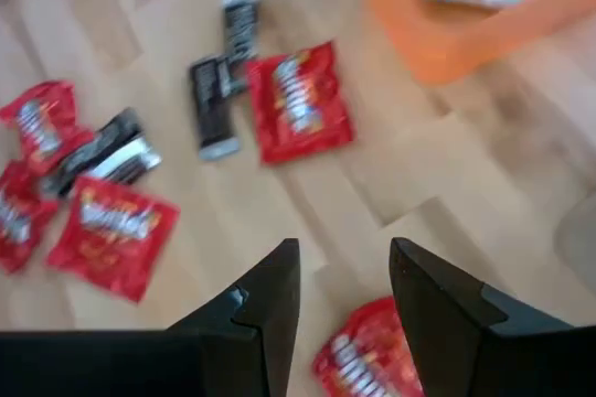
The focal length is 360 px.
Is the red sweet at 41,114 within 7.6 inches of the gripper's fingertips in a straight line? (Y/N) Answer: N.
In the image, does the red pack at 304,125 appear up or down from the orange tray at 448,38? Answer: down
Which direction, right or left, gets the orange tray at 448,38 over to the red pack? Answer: left
